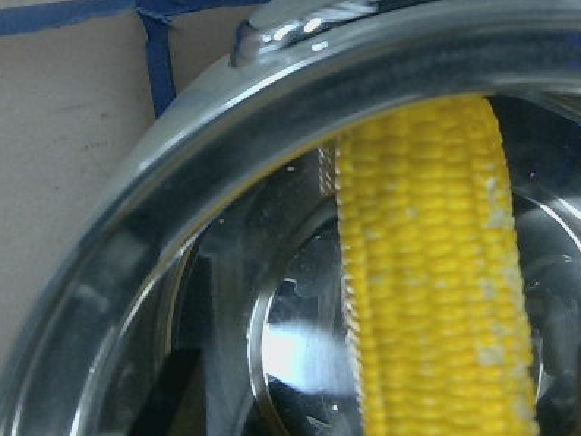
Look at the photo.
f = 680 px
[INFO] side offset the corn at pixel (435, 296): Right: 16 millimetres.
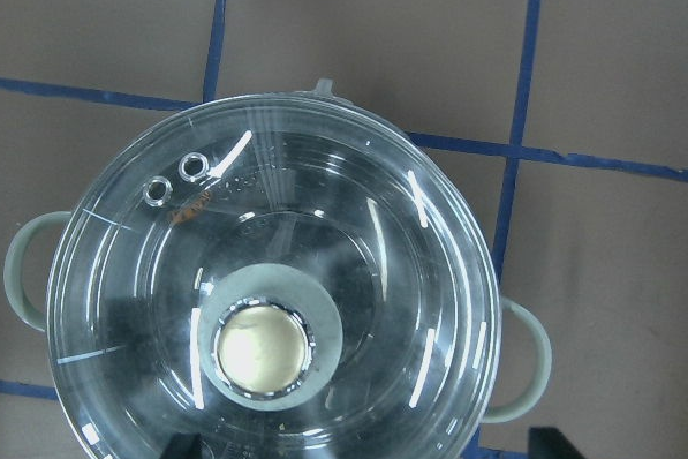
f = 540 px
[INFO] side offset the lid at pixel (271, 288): Left: 33 millimetres.
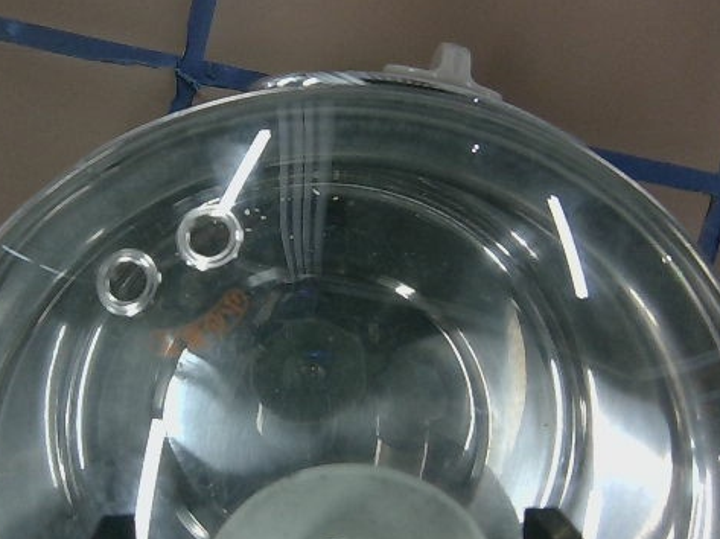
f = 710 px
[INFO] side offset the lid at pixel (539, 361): Right: 81 millimetres.
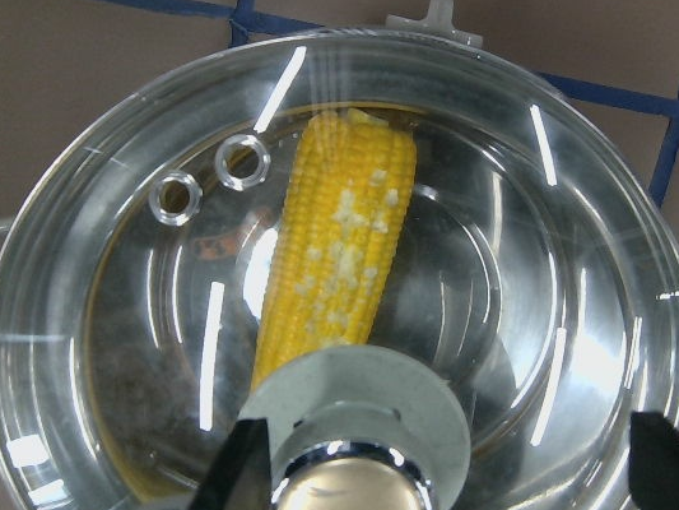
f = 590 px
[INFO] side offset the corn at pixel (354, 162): Left: 31 millimetres.
